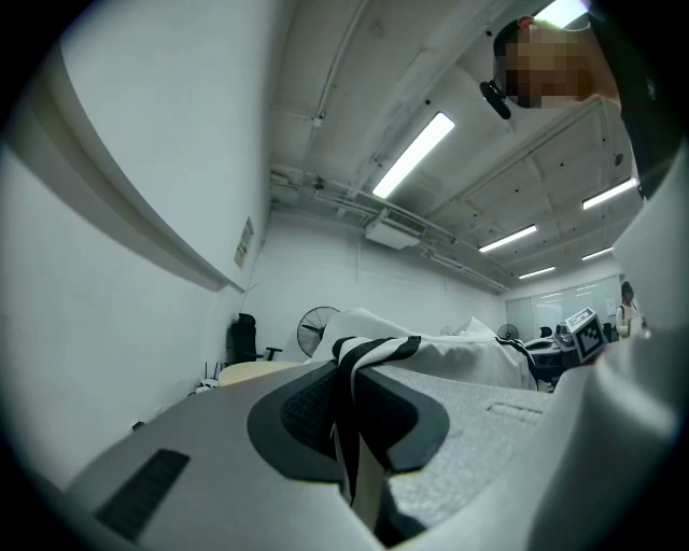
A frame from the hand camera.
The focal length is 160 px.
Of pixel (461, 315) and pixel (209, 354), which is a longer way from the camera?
Pixel (461, 315).
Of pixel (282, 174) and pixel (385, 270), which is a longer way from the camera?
Pixel (385, 270).
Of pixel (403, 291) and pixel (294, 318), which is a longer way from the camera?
Pixel (403, 291).
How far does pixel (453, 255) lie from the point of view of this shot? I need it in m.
Roughly 3.9 metres.
